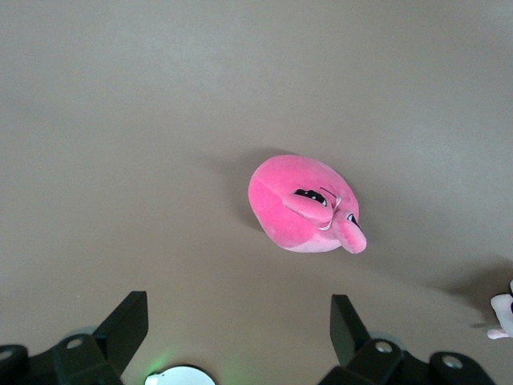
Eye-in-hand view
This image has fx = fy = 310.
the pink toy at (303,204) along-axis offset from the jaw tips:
23.2 cm
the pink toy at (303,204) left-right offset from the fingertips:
Right: 6.6 cm
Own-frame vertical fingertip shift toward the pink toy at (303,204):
Up
